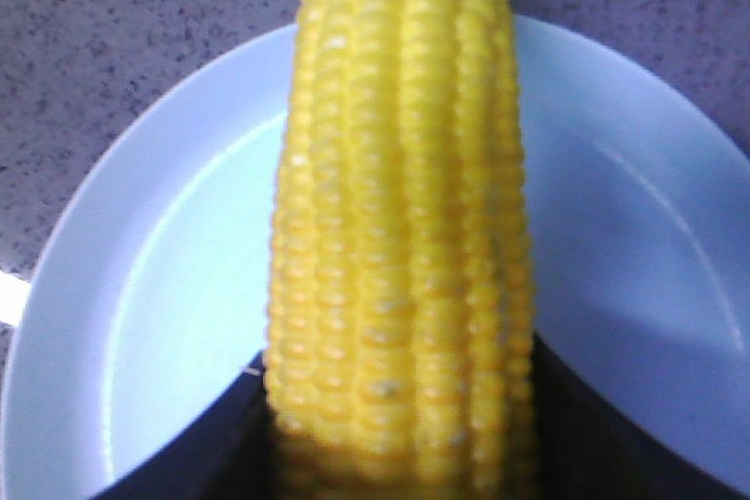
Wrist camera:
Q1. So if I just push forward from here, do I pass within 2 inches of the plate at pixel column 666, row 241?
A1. no

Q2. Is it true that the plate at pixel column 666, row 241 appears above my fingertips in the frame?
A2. Yes.

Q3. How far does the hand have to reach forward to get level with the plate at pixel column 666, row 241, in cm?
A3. About 3.3 centimeters along the axis.

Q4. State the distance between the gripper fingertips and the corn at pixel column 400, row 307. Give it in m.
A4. approx 0.034 meters

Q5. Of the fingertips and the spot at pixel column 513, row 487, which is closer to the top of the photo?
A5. The fingertips are nearer the top of the photo than the spot at pixel column 513, row 487.

